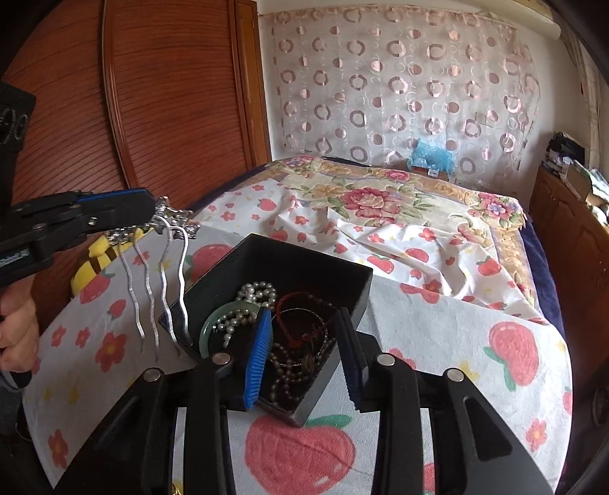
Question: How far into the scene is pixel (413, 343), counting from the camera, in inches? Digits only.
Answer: 7.3

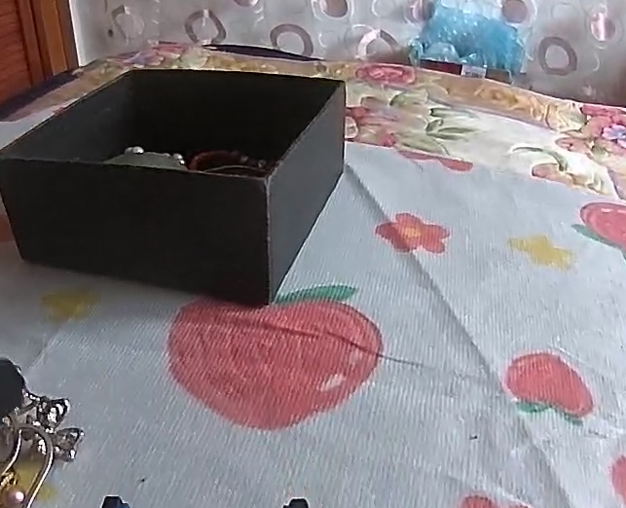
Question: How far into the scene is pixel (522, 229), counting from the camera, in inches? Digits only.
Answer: 11.9

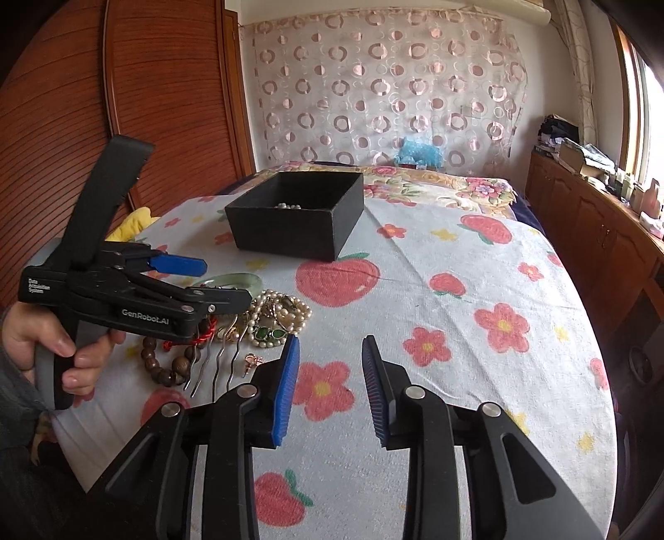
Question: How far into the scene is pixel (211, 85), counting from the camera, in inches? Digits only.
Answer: 36.3

